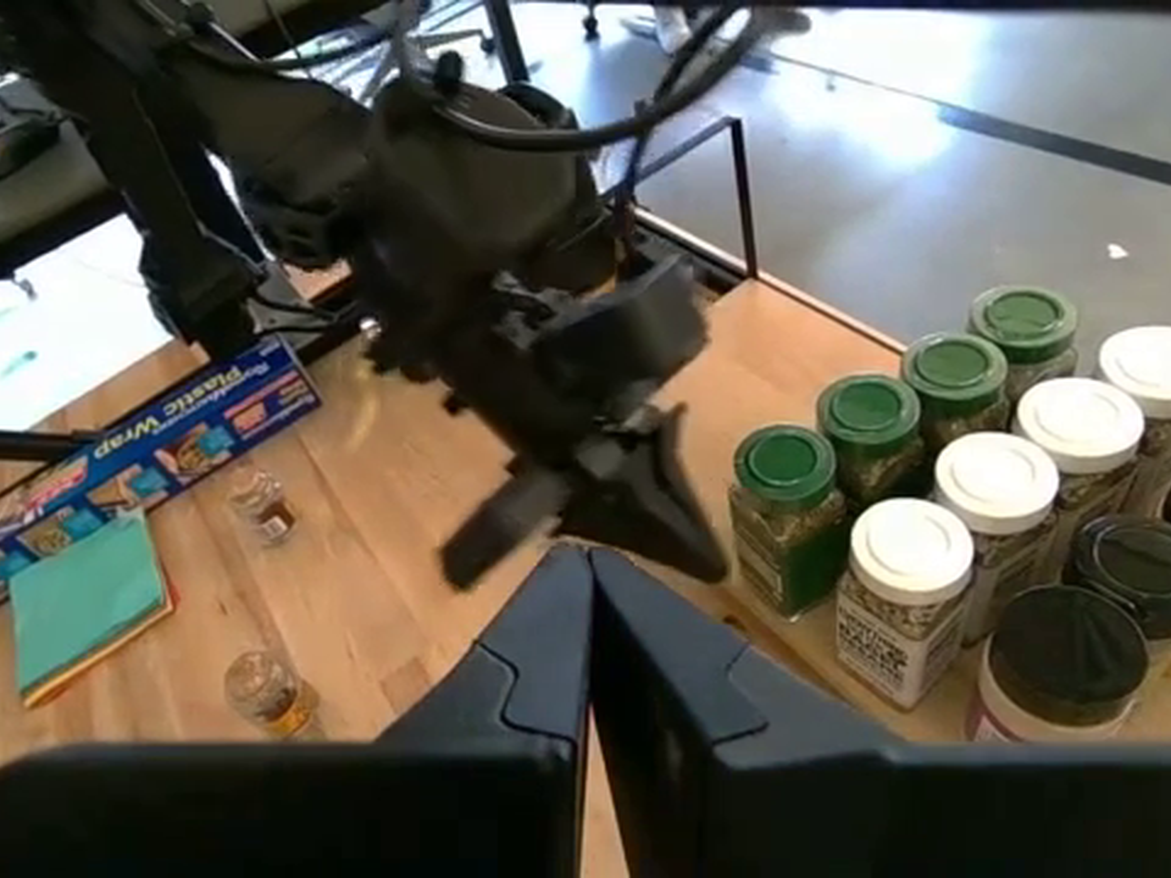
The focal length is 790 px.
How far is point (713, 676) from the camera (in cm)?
6.8
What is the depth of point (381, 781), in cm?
3.4
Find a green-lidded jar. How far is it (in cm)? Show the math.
Pixel: (786, 501)
Edges: (732, 526), (846, 516)
Apparent span = sqrt((846 - 732)^2 + (526 - 516)^2) = 114 px
Real span ≈ 5.4 cm
Depth = focal length * real span / apparent span = 790 * 5.4 / 114 = 37.4 cm
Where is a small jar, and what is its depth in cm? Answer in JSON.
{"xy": [999, 479], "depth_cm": 32.4}
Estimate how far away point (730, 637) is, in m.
0.076
